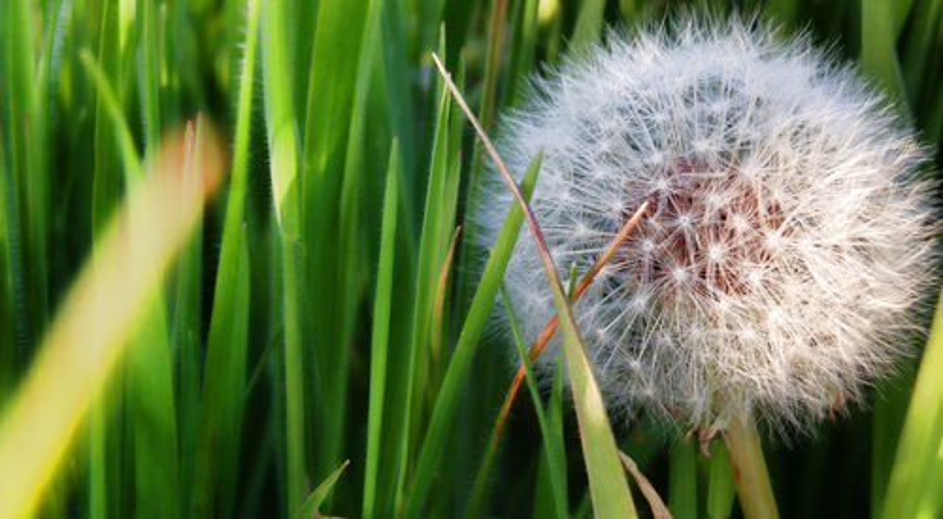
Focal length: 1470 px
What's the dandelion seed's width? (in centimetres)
4.4cm
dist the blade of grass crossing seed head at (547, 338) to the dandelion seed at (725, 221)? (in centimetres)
2.0cm
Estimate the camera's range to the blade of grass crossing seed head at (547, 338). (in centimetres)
14.3cm
